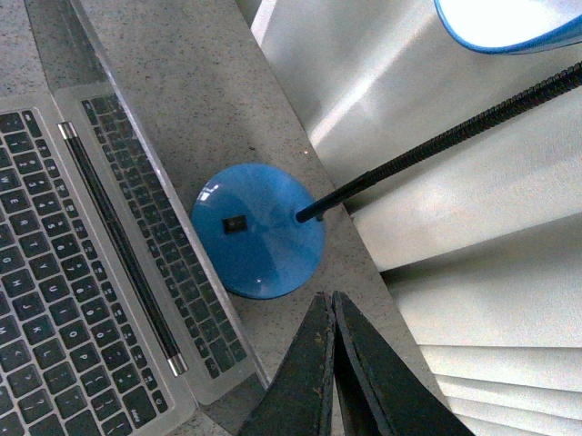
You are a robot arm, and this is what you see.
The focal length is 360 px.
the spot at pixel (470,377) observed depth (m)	0.359
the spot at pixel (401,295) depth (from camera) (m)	0.422
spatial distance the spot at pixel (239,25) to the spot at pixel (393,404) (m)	0.482
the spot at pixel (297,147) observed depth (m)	0.425
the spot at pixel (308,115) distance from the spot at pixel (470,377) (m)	0.345
